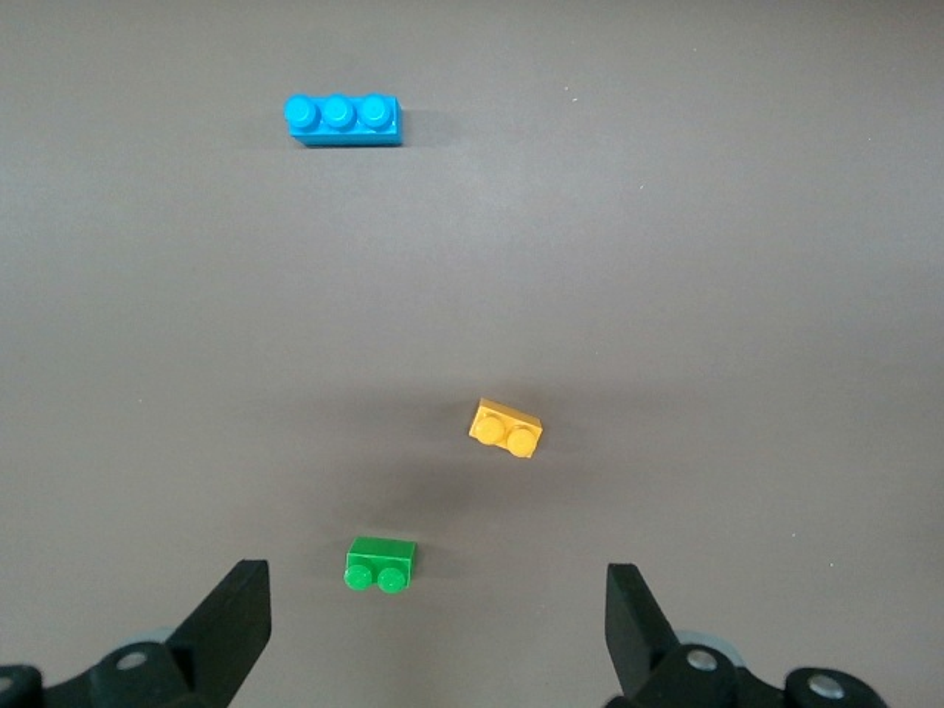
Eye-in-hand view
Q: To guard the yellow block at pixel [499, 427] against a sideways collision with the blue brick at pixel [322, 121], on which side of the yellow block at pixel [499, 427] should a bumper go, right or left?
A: Left
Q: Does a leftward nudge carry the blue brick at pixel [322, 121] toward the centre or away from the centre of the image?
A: Away from the centre
